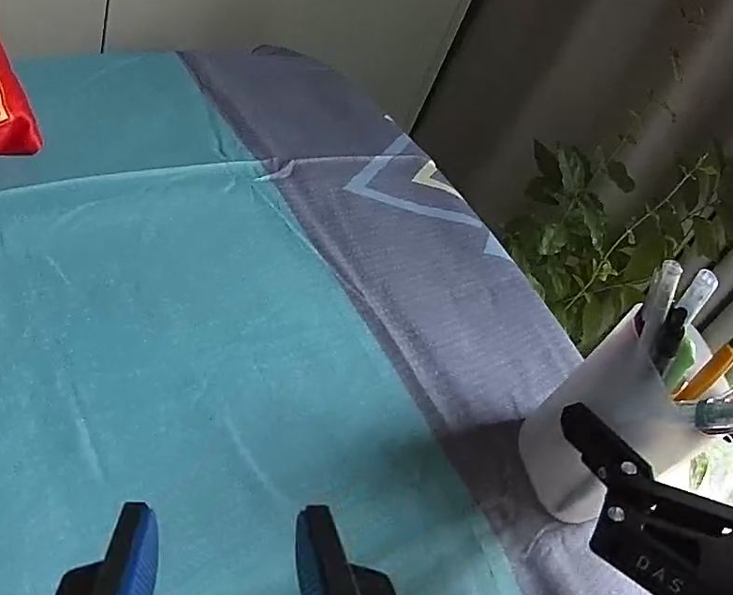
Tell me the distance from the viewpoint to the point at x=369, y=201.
Roughly 14.7 in.
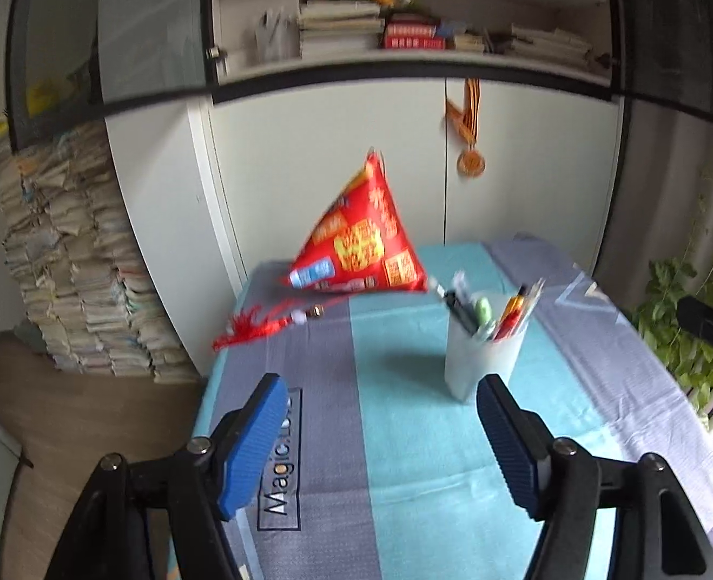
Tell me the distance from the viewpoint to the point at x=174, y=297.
Roughly 31.1 in.
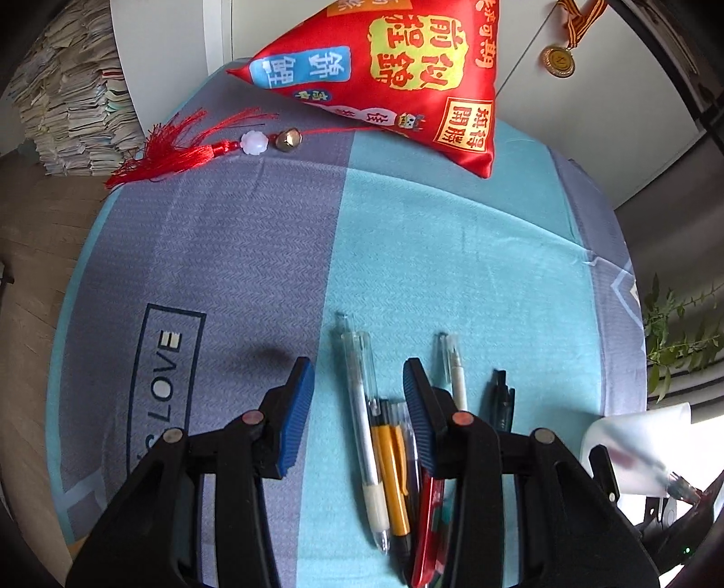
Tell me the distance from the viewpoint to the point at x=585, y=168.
Roughly 18.4 in.
